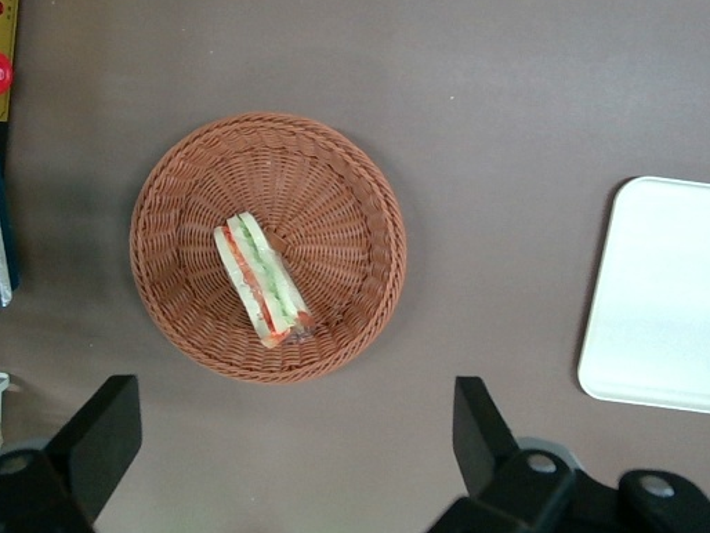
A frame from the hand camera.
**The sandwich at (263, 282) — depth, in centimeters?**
Somewhere near 53.3 cm.

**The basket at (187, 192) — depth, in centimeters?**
Somewhere near 60.0 cm.

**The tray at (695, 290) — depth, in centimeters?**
Somewhere near 60.2 cm.

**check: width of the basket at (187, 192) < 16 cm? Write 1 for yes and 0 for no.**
0

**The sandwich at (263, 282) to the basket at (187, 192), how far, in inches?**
Around 5.8 in, point to point.

